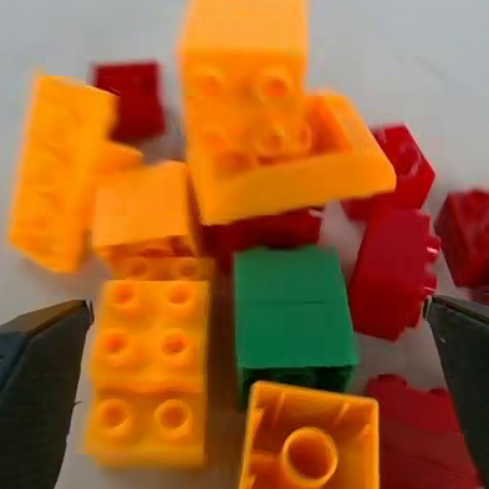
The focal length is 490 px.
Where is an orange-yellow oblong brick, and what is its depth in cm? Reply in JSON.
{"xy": [153, 367], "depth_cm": 12.0}
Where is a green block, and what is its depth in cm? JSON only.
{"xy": [291, 312], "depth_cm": 12.8}
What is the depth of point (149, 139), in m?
0.193
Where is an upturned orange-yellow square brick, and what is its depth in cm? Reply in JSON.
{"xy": [306, 461], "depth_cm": 10.6}
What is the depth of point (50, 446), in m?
0.078
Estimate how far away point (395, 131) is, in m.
0.174
